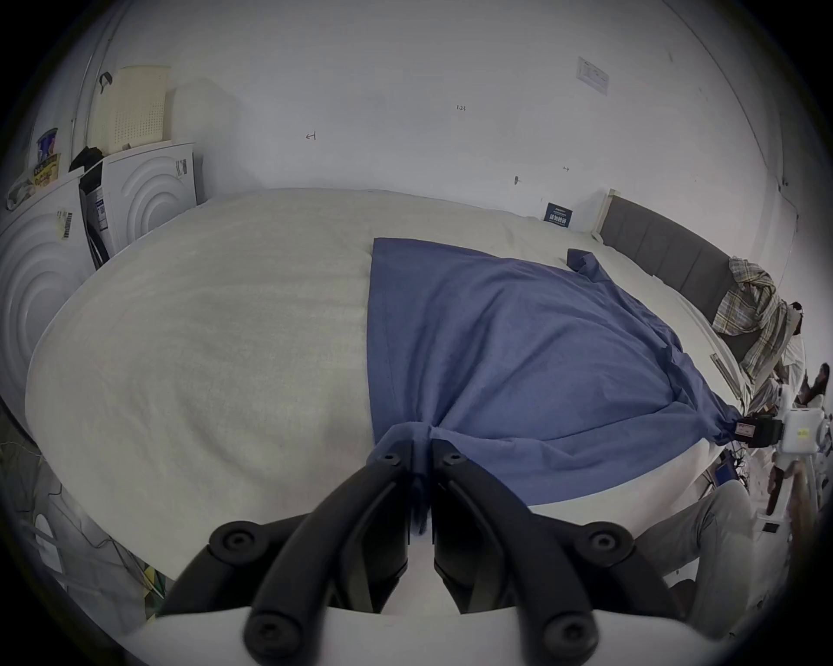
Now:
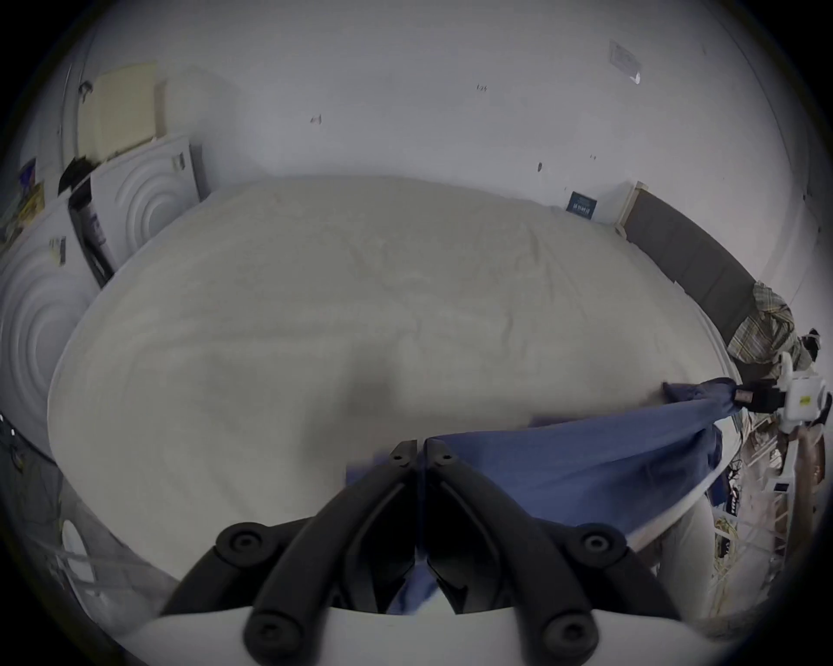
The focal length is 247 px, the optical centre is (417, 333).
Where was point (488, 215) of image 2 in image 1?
[467, 217]
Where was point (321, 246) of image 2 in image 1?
[313, 228]
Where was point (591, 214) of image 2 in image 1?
[568, 224]
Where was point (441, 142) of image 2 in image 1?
[424, 158]
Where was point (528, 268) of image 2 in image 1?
[505, 250]
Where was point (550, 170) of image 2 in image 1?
[525, 183]
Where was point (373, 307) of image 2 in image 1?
[360, 264]
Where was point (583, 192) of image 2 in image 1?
[559, 203]
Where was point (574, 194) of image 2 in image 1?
[550, 205]
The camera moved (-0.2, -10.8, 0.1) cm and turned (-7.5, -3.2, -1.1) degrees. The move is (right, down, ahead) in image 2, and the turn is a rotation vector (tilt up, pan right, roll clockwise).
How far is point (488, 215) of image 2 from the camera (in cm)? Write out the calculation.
In image 1: (467, 217)
Lens distortion: too large to triangulate
Estimated depth ≈ 65.2 cm
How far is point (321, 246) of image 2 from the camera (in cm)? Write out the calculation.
In image 1: (313, 228)
Lens distortion: too large to triangulate
Estimated depth ≈ 41.5 cm
